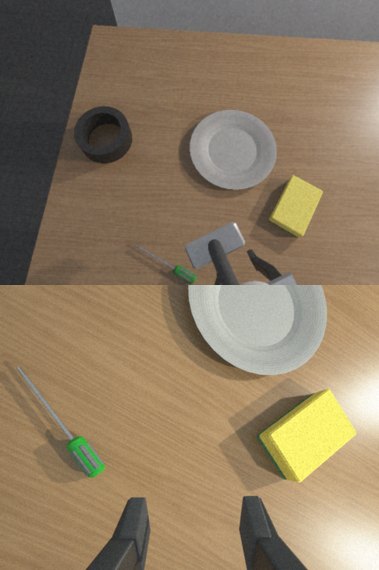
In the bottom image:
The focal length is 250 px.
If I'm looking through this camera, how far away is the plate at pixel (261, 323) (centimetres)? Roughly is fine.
That's 30cm.
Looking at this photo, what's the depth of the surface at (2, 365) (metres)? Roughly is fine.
0.24m or so.
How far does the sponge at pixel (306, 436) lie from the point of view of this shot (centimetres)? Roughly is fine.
Close to 27cm.
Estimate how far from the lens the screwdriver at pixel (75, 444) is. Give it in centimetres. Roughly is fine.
Roughly 23cm from the viewpoint.
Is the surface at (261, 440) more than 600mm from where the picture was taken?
No
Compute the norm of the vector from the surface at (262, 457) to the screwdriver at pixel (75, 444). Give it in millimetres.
199mm
